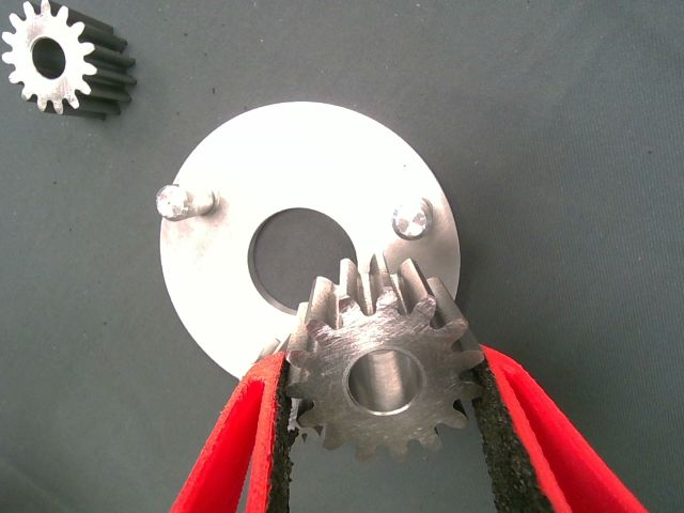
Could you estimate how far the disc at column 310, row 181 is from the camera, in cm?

17.6 cm

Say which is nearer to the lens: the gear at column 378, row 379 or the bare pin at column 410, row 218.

The gear

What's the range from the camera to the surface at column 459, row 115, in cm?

16.6 cm

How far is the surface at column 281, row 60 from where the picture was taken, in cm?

17.2 cm

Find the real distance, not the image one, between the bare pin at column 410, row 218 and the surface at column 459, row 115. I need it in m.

0.052 m

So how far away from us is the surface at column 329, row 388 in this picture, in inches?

3.3 in

